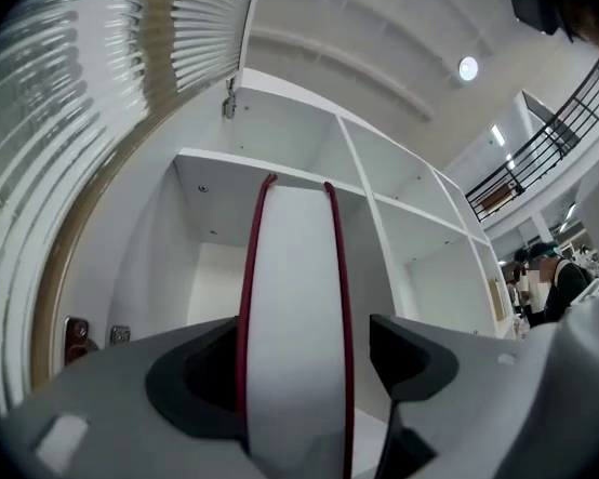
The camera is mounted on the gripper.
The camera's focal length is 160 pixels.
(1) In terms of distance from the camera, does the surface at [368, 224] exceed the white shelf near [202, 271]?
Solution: No
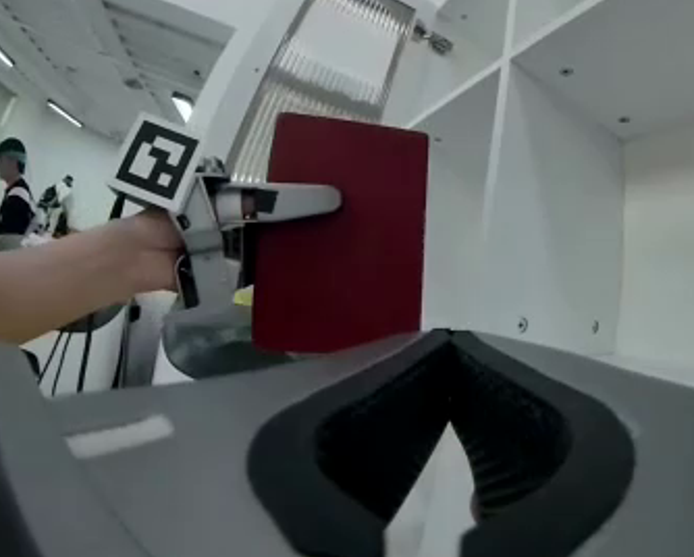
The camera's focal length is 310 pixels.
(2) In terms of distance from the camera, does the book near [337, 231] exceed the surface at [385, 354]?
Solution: Yes
